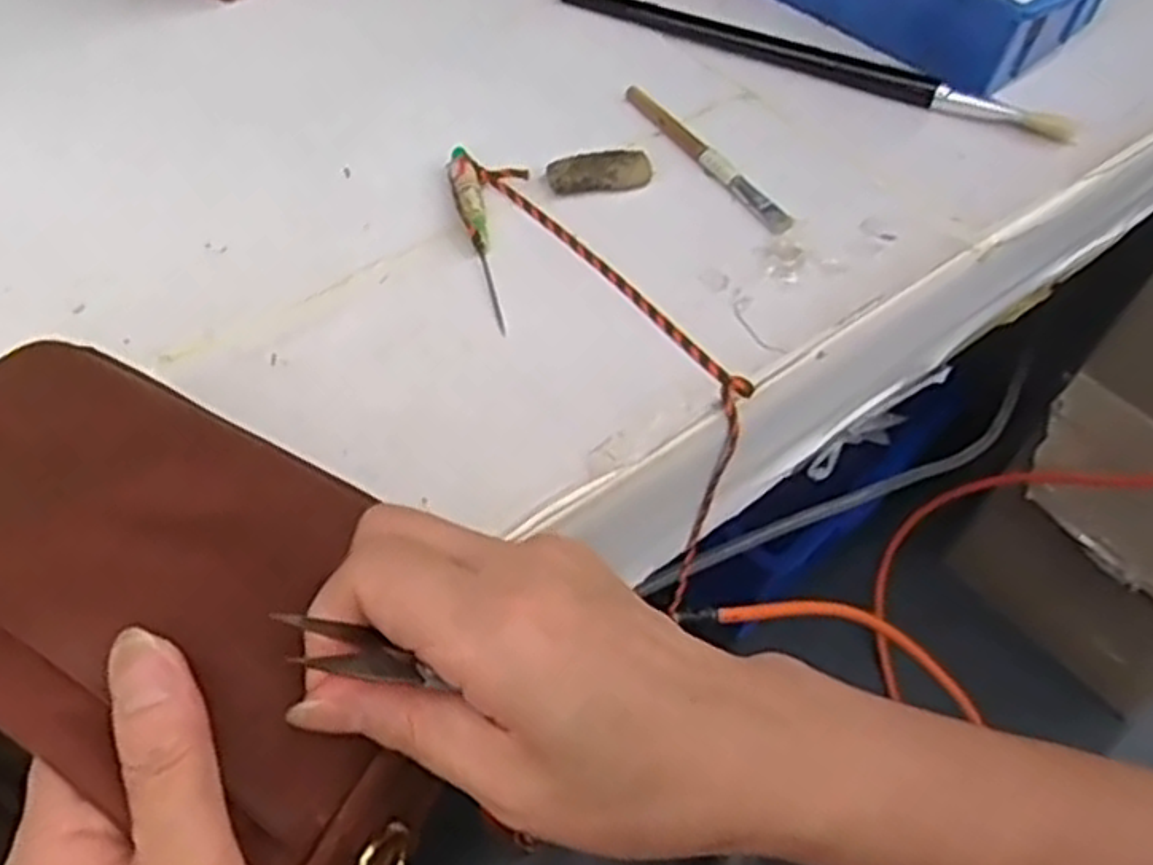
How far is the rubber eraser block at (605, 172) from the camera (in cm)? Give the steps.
Opposite edges: (544, 176), (652, 168)
Real size across the view ≈ 5.5 cm
Apparent size = sqrt((652 - 544)^2 + (176 - 168)^2) = 108 px
Focal length ≈ 1010 px
Depth = focal length * real size / apparent size = 1010 * 5.5 / 108 = 51.4 cm
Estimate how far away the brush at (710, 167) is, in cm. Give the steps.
Opposite edges: (629, 88), (787, 230)
Real size across the view ≈ 11.1 cm
Apparent size = sqrt((787 - 629)^2 + (230 - 88)^2) = 212 px
Depth = focal length * real size / apparent size = 1010 * 11.1 / 212 = 52.9 cm
